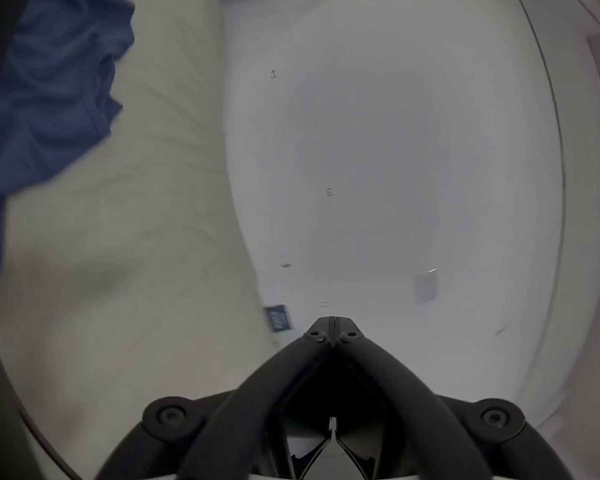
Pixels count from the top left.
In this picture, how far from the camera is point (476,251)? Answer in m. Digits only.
1.228
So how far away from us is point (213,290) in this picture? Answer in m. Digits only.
0.602
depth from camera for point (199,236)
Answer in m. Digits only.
0.596
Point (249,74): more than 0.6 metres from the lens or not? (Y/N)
Y
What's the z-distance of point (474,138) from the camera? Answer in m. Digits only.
1.054
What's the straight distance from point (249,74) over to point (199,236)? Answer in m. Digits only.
0.928
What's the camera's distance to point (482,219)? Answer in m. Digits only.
1.177
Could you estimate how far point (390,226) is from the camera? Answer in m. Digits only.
1.194
